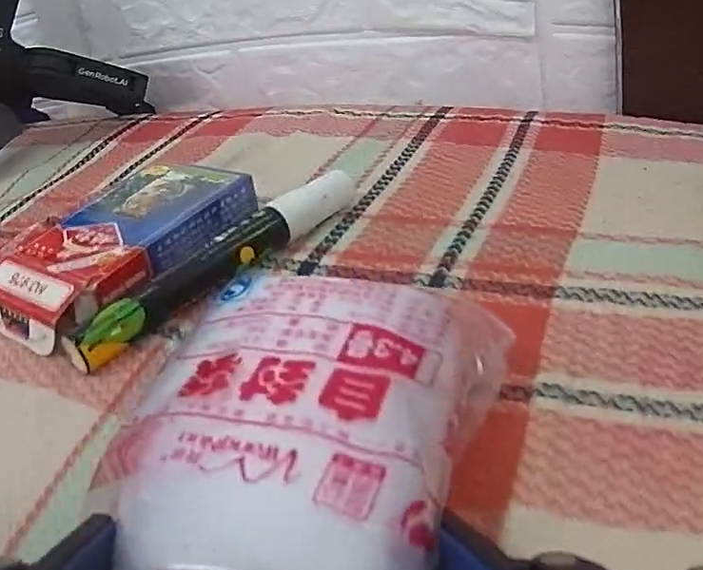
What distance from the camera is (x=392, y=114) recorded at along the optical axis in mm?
387

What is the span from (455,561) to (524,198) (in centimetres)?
19.7

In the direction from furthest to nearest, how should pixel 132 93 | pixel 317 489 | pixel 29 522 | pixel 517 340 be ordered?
pixel 132 93
pixel 517 340
pixel 29 522
pixel 317 489

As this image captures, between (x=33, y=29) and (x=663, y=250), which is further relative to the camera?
(x=33, y=29)

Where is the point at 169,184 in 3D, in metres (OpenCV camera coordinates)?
(-0.074, -0.042, 0.284)

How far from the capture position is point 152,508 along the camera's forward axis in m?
0.109

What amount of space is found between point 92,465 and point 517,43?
32.2 centimetres

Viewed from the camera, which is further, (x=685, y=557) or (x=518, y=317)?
(x=518, y=317)

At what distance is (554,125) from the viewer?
34.8 centimetres

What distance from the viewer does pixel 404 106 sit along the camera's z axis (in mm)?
399

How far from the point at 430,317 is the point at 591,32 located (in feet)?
0.955

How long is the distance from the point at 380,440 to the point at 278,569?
0.029 meters

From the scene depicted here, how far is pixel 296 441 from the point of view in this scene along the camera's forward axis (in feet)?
0.374

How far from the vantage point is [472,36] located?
0.390 m

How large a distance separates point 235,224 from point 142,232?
1.36 inches

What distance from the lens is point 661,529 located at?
142mm

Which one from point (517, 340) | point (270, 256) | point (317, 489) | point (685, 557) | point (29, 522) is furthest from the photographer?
point (270, 256)

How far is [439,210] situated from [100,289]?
0.134 m

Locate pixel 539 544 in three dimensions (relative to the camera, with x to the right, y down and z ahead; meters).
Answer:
(0.042, 0.056, 0.144)

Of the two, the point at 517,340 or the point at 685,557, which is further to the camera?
the point at 517,340

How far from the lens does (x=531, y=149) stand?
0.324m

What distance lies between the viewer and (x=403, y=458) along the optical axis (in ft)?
0.384

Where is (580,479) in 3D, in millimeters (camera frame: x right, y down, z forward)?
(55, 45, 158)
